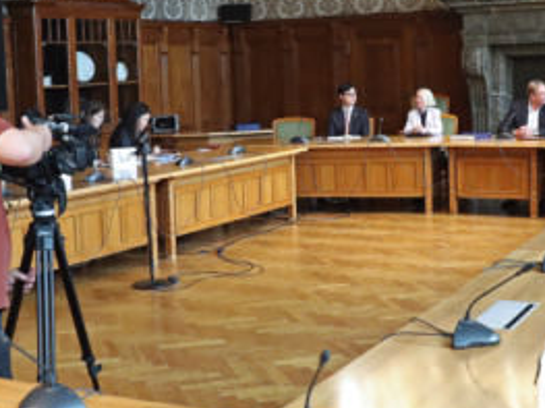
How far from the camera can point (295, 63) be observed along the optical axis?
12.0m

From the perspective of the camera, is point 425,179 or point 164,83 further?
point 164,83

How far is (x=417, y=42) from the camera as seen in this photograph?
1125cm

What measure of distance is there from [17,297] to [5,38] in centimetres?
568

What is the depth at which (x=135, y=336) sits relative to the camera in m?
5.32

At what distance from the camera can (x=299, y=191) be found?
9.26 m

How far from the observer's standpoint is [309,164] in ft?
30.2

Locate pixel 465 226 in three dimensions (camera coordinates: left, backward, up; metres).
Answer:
(-1.59, -8.17, -0.19)

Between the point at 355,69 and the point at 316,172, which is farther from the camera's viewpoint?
the point at 355,69

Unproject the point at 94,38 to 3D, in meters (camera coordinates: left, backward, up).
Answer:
(1.71, -9.58, 1.60)

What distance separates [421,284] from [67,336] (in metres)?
2.21

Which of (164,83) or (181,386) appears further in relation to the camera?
(164,83)

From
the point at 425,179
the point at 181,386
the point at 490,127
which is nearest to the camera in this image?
the point at 181,386

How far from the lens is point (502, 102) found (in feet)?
35.3

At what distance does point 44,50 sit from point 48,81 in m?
0.29

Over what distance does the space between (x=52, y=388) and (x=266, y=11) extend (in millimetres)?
10339

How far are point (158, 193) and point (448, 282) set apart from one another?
7.34 feet

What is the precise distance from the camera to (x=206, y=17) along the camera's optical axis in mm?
11987

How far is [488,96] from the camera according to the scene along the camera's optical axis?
10697 millimetres

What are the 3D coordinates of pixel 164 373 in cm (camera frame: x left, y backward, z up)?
(50, -467, -79)

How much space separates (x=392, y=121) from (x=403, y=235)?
3.85 metres

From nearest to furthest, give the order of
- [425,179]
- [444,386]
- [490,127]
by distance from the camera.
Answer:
[444,386] → [425,179] → [490,127]

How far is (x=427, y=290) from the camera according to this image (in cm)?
606
